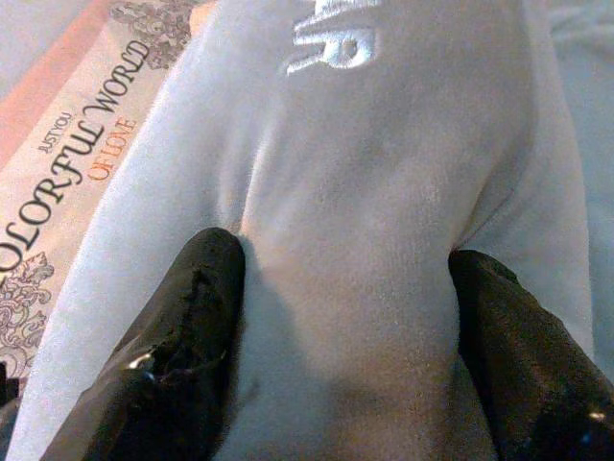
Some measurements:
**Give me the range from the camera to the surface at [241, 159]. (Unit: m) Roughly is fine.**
0.11 m.

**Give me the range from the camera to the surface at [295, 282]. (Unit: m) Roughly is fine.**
0.09 m.

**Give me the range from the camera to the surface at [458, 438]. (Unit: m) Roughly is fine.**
0.07 m.

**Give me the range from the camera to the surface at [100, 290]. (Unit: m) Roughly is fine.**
0.10 m.

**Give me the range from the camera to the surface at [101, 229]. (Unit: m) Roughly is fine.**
0.11 m.

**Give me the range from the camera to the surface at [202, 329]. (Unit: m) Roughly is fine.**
0.07 m.

